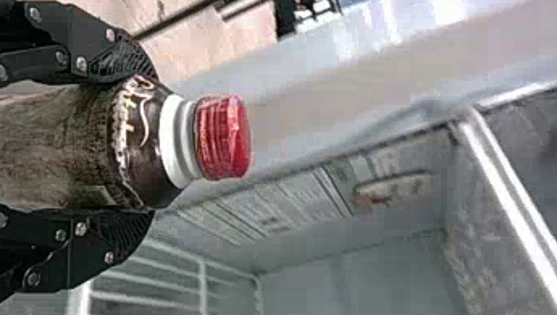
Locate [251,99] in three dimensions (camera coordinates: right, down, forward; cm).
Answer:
(-1.7, -3.5, 20.9)

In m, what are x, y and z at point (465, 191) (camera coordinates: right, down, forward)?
(0.147, 0.027, 0.282)

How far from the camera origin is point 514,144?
296 mm

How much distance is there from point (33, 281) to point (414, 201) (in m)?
0.341

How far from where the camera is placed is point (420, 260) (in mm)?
493

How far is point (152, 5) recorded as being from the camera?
170.5 cm

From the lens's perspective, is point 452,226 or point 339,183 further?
point 452,226

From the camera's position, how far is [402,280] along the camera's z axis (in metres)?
0.493

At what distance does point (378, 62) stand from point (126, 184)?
144mm

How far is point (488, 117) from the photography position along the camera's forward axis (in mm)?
241

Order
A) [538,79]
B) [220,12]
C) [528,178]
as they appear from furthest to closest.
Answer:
[220,12]
[528,178]
[538,79]

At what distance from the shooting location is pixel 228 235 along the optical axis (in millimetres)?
387

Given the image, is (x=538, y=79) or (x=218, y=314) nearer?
(x=538, y=79)

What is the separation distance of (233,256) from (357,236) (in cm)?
16.2

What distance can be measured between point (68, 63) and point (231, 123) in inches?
2.35

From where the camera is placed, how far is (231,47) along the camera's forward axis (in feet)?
9.070

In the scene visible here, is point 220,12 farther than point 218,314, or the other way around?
point 220,12

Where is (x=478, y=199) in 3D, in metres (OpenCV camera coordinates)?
(0.141, 0.030, 0.253)

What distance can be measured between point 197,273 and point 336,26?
0.311 metres

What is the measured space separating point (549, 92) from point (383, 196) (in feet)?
0.514

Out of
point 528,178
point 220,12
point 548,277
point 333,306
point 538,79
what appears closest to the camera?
point 548,277

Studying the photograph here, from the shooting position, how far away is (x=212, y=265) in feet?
1.408

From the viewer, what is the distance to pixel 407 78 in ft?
0.678
